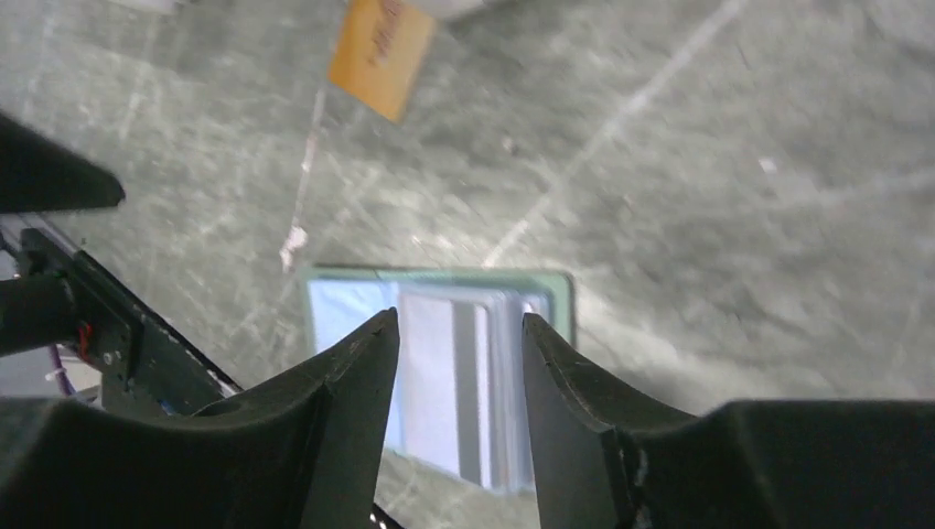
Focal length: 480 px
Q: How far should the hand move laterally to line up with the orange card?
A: left: 1.5 inches
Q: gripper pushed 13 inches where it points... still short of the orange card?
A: no
